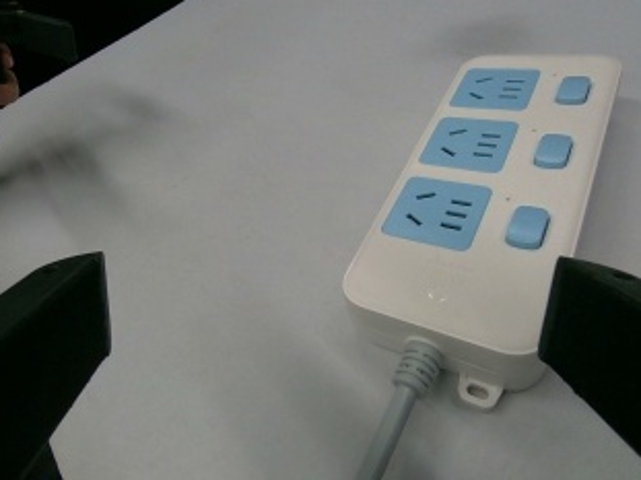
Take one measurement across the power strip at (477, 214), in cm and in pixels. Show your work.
True size ≈ 6.8 cm
Opposite edges: (391, 192), (576, 240)
Apparent size = sqrt((576 - 391)^2 + (240 - 192)^2) = 191 px
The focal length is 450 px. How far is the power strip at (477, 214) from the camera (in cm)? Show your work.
Distance = focal length * true size / apparent size = 450 * 6.8 / 191 = 16.0 cm
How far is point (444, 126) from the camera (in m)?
0.205
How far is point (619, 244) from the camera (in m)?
0.173
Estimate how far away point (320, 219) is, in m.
0.235
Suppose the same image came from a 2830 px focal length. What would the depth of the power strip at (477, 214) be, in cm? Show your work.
Distance = focal length * true size / apparent size = 2830 * 6.8 / 191 = 100.8 cm
